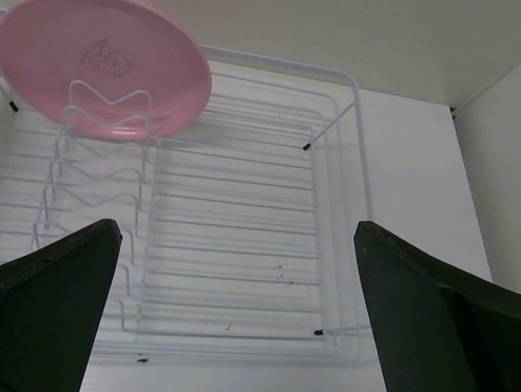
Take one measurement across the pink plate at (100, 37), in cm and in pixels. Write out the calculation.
Real size ≈ 19.0 cm
Edges: (2, 20), (204, 105)
Size in the image = √((204 - 2)² + (105 - 20)²) = 219 px
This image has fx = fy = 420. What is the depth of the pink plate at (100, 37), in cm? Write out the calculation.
Distance from the camera = focal length · real size / size in the image = 420 · 19.0 / 219 = 36.4 cm
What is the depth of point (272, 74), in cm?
59.5
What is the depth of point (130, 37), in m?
0.361
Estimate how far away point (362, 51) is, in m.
0.556
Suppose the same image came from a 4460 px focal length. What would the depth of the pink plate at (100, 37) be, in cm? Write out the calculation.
Distance from the camera = focal length · real size / size in the image = 4460 · 19.0 / 219 = 386.9 cm
